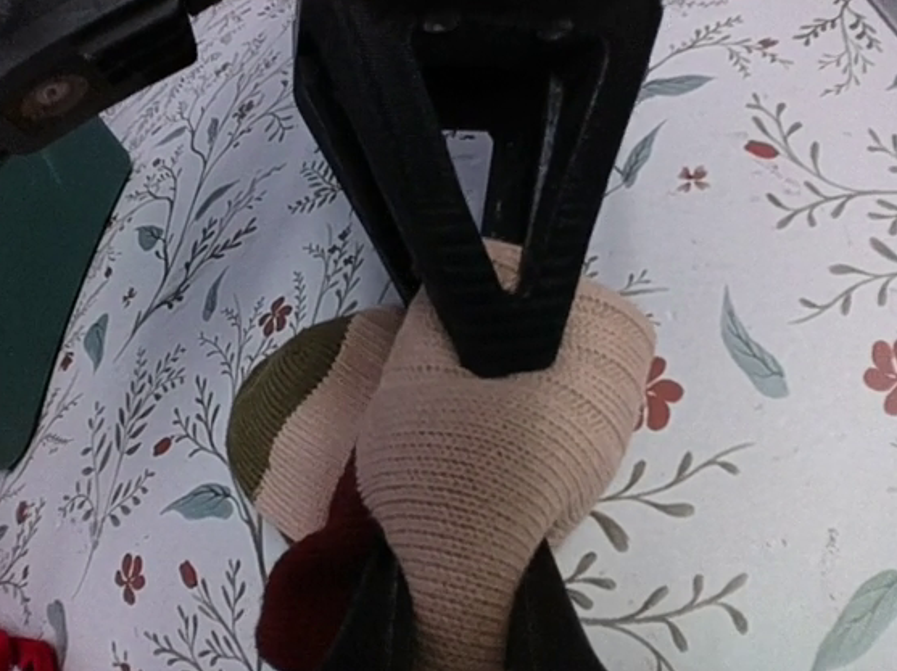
> To tow the beige knit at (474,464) over to the red sock at (313,581), which way should the robot drag it, right or left?
Left.
> Would the beige knit have to shift right in the image to move horizontally toward the red sock at (313,581)?
No.
> If you rotated this photo by 180 degrees, would the beige knit be the higher of the two, compared with the red sock at (313,581)?
No.
> To centre the floral cloth at (785,525) by extending the frame, which side should I extend, left or right?
Right.
